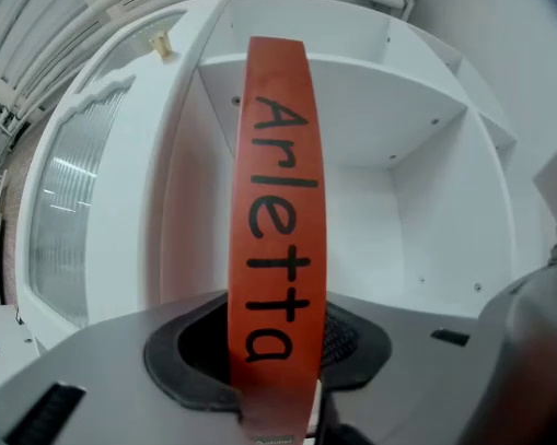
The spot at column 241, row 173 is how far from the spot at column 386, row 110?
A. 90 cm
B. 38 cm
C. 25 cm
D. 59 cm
C.
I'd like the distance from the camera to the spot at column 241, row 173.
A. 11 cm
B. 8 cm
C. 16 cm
B.
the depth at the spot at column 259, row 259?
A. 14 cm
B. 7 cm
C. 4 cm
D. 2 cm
B.
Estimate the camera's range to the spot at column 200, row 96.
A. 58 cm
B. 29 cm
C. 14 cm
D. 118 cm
C.
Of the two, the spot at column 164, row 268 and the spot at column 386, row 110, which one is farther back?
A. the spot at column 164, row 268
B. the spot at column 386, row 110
B.
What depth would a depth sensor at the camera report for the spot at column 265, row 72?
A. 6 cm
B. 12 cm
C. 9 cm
C.
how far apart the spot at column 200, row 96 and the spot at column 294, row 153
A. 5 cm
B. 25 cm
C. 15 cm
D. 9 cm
C.
